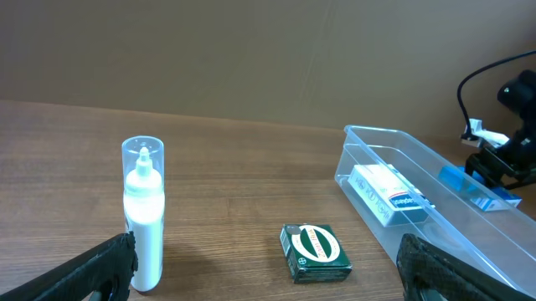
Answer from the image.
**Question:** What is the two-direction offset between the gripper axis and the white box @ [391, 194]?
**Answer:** The gripper should go 15.8 centimeters right and 13.2 centimeters down.

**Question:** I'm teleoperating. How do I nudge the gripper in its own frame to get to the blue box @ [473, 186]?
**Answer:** The fingertips will meet the blue box @ [473, 186] after a gripper-frame move of 27.9 centimeters right, 13.2 centimeters down and 23.8 centimeters forward.

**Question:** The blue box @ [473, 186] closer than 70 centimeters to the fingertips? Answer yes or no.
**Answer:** yes

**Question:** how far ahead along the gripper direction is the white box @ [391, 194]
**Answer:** 21.9 centimeters forward.

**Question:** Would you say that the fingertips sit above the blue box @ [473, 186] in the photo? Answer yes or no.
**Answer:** No.

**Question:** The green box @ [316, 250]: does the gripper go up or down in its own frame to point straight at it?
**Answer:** It's down in the gripper's frame.

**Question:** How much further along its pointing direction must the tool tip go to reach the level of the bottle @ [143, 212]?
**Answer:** 9.0 centimeters more.

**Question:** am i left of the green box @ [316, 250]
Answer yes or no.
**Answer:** yes

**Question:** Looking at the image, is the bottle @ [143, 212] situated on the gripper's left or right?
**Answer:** Should be left.

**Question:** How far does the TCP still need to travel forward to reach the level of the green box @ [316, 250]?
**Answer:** The green box @ [316, 250] is 14.9 centimeters ahead.

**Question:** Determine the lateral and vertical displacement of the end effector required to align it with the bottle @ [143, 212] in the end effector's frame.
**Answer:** To line the gripper up with the bottle @ [143, 212] in its own frame, it should move 9.3 centimeters left and 5.8 centimeters down.

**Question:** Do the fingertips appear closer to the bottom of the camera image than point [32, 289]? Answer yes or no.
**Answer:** No.

